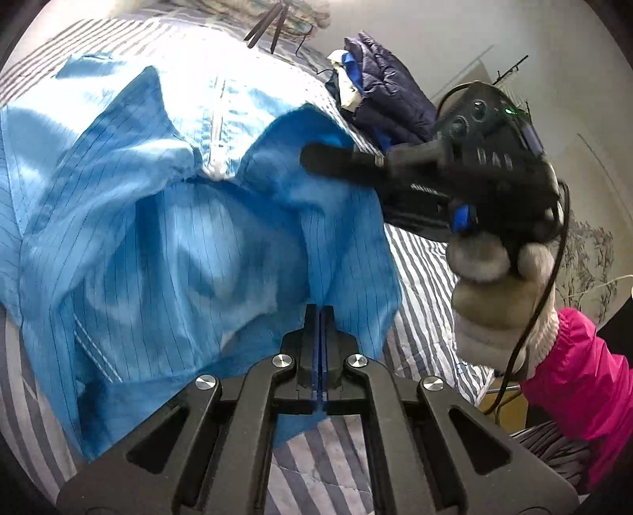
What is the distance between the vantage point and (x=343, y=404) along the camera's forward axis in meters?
0.069

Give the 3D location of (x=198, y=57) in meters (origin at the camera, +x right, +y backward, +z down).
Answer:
(-0.193, -0.268, -0.317)

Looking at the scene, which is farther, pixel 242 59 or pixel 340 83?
pixel 340 83

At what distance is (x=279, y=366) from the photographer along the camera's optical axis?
7.9 centimetres

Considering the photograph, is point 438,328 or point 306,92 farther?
point 306,92

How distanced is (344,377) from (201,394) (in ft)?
0.164

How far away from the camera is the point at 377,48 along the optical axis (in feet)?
1.264

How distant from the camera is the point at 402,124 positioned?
392 millimetres

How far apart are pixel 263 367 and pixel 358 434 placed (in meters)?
0.117

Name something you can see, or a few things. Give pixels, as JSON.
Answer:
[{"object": "blue coat", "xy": [158, 237]}, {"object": "striped bed", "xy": [427, 285]}]

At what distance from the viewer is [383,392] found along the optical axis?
0.065m

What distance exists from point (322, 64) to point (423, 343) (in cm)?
112.3

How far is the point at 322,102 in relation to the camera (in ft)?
1.464

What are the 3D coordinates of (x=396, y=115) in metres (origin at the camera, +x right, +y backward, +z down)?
(0.143, -0.375, -0.247)

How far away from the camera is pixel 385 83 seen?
13.91 inches

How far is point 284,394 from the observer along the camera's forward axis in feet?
0.228

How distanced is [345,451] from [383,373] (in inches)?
4.18

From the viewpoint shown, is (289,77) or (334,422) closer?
(334,422)
